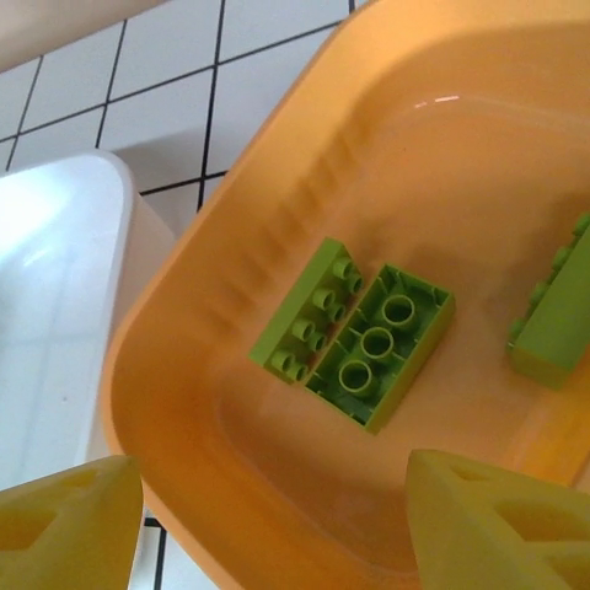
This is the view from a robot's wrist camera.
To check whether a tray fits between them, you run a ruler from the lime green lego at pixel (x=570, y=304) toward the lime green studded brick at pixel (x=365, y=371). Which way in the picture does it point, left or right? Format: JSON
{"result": "left"}
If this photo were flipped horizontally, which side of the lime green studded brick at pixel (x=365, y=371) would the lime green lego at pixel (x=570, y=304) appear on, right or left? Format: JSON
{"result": "left"}
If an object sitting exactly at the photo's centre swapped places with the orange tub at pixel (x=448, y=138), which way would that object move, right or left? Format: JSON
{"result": "right"}
